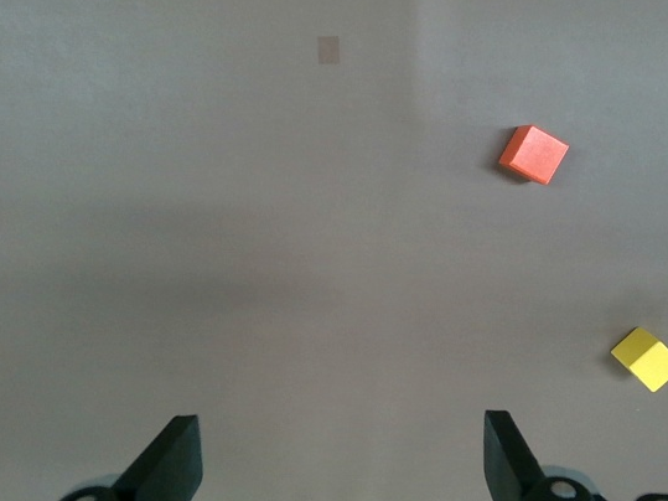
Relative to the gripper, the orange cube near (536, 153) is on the right.
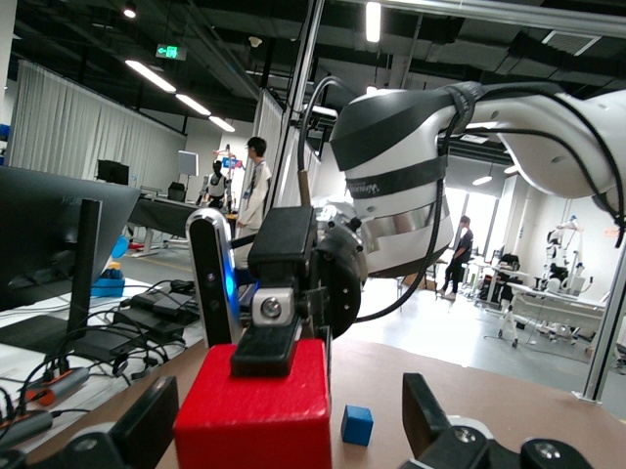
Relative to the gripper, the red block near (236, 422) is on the left.
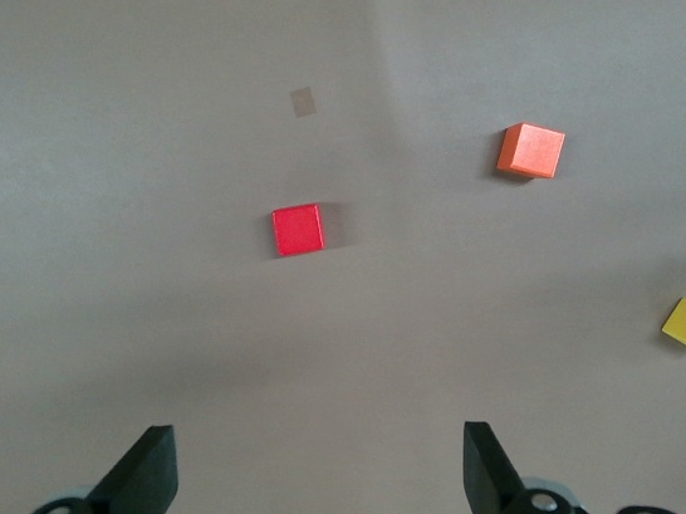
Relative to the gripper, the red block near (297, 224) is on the left.
